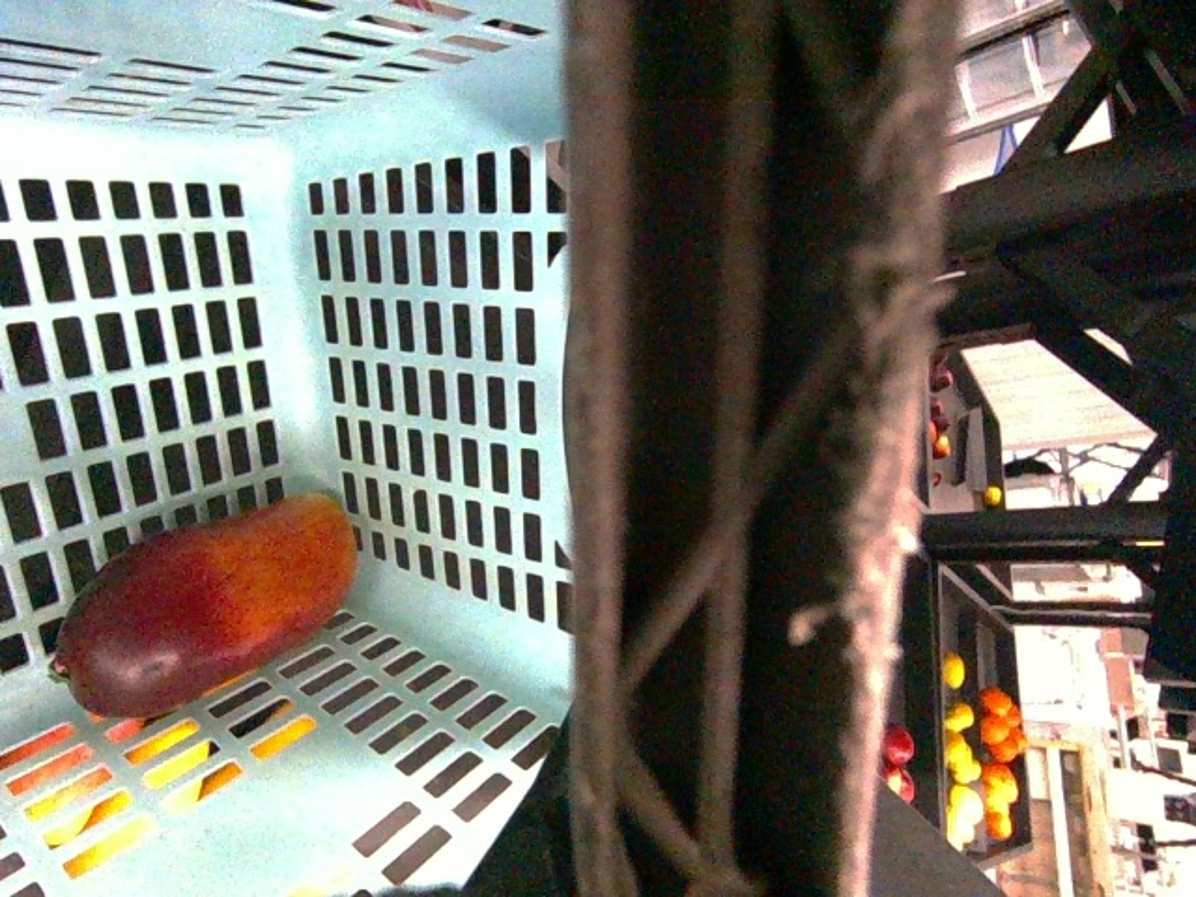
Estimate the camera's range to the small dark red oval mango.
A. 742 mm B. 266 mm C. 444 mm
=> B. 266 mm
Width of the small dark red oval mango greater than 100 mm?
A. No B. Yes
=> A. No
